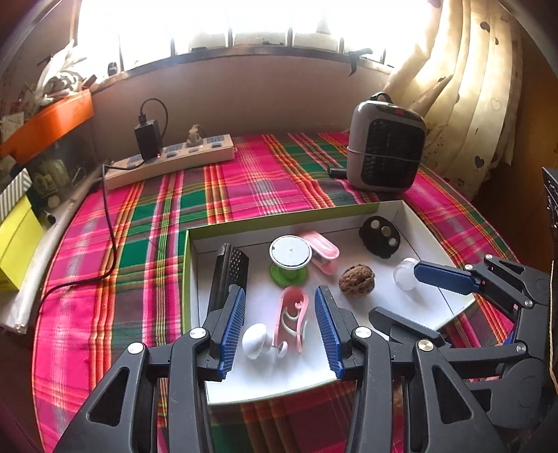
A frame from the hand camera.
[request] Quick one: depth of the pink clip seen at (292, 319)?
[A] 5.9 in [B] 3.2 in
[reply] A
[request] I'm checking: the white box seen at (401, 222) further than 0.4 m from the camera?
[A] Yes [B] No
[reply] B
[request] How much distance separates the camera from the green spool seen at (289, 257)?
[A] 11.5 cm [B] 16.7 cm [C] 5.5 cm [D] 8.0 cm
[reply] B
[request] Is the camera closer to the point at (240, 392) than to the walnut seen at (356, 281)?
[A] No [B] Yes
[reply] B
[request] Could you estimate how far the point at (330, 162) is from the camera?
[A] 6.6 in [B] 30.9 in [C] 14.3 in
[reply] C
